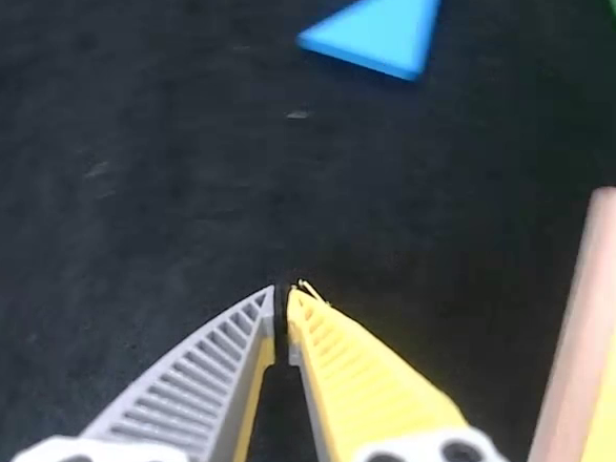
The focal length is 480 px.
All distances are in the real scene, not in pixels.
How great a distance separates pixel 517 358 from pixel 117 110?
0.140 metres

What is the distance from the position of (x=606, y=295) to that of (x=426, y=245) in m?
0.054

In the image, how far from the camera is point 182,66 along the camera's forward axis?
0.463ft

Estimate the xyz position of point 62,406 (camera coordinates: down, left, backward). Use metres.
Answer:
(0.049, 0.069, -0.135)

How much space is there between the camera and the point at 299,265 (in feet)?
0.464

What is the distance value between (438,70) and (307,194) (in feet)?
0.183

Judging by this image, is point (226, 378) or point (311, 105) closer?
point (226, 378)

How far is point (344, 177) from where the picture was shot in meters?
0.144

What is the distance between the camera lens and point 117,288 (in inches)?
5.40

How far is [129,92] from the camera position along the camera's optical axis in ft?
0.458

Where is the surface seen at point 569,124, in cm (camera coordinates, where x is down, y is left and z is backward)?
(-3.3, -8.1, -15.0)

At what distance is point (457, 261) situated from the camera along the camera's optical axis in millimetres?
146

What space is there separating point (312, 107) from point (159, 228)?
0.190ft

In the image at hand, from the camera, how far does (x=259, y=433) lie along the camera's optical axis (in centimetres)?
13.9

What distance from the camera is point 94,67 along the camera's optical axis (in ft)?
0.457

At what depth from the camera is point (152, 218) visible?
13.9cm

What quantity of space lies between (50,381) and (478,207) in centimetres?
13.5

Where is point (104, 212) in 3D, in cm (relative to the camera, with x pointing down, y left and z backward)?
(-0.5, 5.9, -13.8)

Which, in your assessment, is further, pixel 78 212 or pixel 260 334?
pixel 78 212

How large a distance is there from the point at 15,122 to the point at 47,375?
7.3 cm

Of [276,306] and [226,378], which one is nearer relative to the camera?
[226,378]
